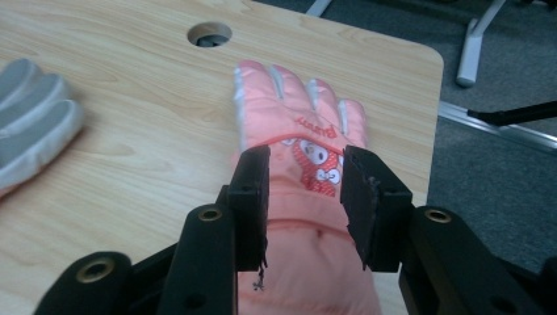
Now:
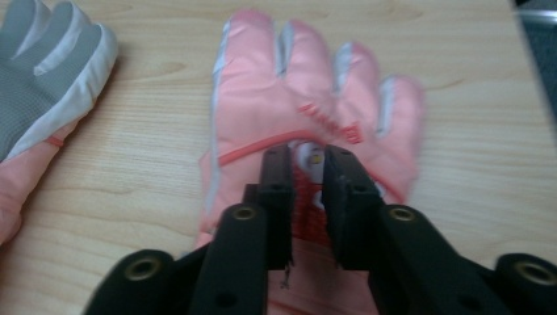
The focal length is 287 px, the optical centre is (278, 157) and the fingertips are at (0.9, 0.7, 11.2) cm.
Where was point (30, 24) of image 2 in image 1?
[17, 86]
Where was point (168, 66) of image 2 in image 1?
[120, 148]
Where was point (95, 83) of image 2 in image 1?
[46, 153]
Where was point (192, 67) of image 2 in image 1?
[139, 156]
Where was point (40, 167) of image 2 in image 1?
out of view
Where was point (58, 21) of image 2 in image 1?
[40, 89]
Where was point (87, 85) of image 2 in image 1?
[36, 156]
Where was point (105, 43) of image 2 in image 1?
[69, 121]
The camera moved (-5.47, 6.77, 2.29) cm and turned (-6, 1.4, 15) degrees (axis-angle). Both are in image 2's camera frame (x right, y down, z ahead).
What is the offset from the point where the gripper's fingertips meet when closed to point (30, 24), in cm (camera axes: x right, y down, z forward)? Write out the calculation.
In image 1: (17, 86)
Lens distortion: small
Without the rotation = (17, 86) rotated by (6, -1.4, -15) degrees = (-15, 127)
Disparity in y = 127 - 24 = 103 px
Pixels from centre = 127 - 157 = -30 px
Depth = (focal length * move down - pixels from centre * move ahead) / disparity = (287 * 6.77 - (-30) * 2.29) / 103 = (1942.99 - (-68.7)) / 103 = 2011.69 / 103 = 19.5 cm
Right of the camera: about -17.0 cm
Down from the camera: about -9.1 cm
From the fingertips = (right, down, depth) - fingertips = (-17.0, -9.1, 19.5) - (0.9, 0.7, 11.2) = (-17.9, -9.8, 8.3) cm
If I closed now, would that point be between the fingertips? no
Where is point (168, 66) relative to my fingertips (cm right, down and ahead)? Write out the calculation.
In image 1: (120, 148)
Lens distortion: small
Without the rotation = (120, 148) rotated by (6, -1.4, -15) degrees = (110, 161)
Disparity in y = 161 - 66 = 95 px
Pixels from centre = 161 - 157 = 4 px
Depth = (focal length * move down - pixels from centre * move ahead) / disparity = (287 * 6.77 - 4 * 2.29) / 95 = (1942.99 - 9.16) / 95 = 1933.83 / 95 = 20.4 cm
Right of the camera = (x - centre x) * depth / focal length = (168 - 278) * 20.4 / 287 = -7.8 cm
Down from the camera = (y - centre y) * depth / focal length = (66 - 157) * 20.4 / 287 = -6.5 cm
From the fingertips = (right, down, depth) - fingertips = (-7.8, -6.5, 20.4) - (0.9, 0.7, 11.2) = (-8.7, -7.2, 9.2) cm
If I closed now, would that point be between the fingertips? no
